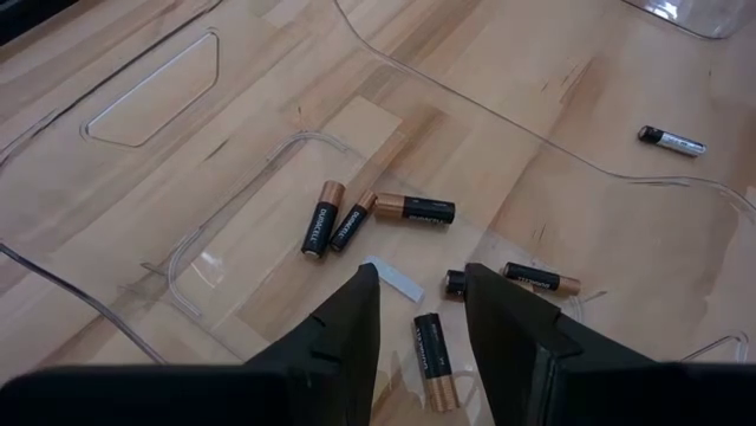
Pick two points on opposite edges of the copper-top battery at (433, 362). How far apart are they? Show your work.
Actual size ≈ 1.6 cm
Edge pixels: (419, 366), (448, 359)
Size in pixels = √((448 − 419)² + (366 − 359)²) = 30 px
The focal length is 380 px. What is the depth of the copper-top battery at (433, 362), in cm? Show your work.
Depth = focal length × actual size / size in pixels = 380 × 1.6 / 30 = 20.3 cm
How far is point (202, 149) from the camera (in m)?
0.27
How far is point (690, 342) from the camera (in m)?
0.23
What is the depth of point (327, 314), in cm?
7.5
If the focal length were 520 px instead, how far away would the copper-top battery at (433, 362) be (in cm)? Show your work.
Depth = focal length × actual size / size in pixels = 520 × 1.6 / 30 = 27.7 cm
